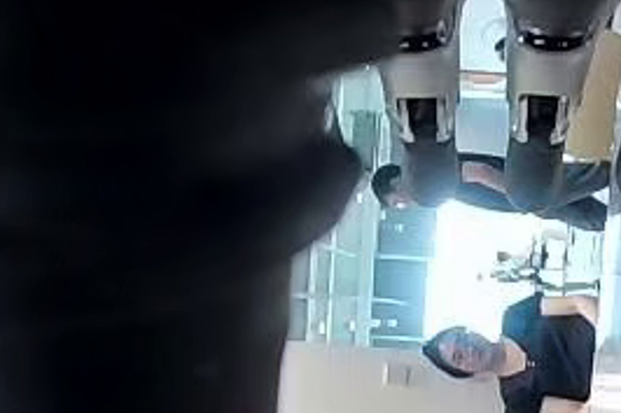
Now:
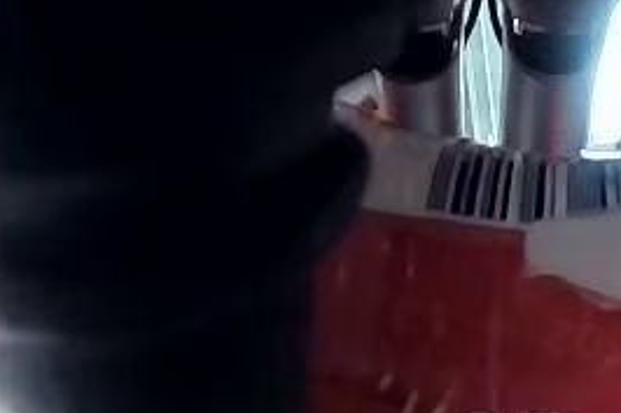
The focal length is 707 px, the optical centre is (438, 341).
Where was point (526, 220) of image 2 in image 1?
moved
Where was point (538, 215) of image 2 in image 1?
moved
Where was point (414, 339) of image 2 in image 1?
moved
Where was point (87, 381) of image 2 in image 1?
on the gripper
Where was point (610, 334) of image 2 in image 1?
moved
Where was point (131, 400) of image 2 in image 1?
on the gripper
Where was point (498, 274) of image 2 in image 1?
moved
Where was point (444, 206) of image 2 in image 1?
moved
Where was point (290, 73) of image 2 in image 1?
on the gripper
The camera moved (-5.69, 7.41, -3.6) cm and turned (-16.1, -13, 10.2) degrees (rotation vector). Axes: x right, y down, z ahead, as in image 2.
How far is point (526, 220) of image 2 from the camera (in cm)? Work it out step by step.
Match in image 1: it moved, so can't triangulate
Depth by eye ≈ 10.4 cm
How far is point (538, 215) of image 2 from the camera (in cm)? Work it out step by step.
Match in image 1: it moved, so can't triangulate
Depth by eye ≈ 10.5 cm
